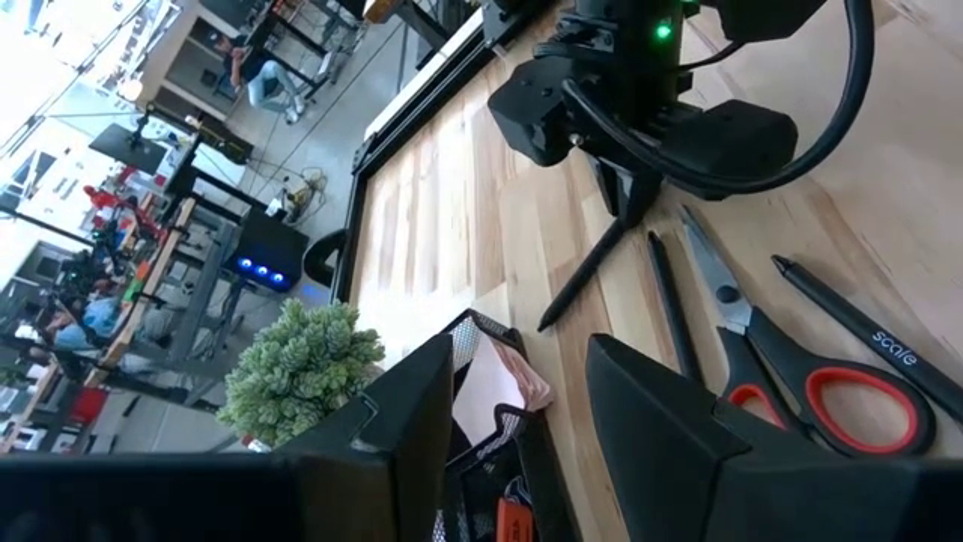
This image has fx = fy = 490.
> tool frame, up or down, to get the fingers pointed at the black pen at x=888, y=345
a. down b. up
a.
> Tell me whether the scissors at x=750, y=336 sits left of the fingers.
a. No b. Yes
a.
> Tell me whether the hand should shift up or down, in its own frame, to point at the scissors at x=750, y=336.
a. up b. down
b.
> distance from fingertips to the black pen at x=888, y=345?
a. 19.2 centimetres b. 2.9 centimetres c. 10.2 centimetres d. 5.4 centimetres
a.
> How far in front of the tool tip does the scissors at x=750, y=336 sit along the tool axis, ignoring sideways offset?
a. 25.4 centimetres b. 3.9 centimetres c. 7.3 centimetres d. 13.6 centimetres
d.
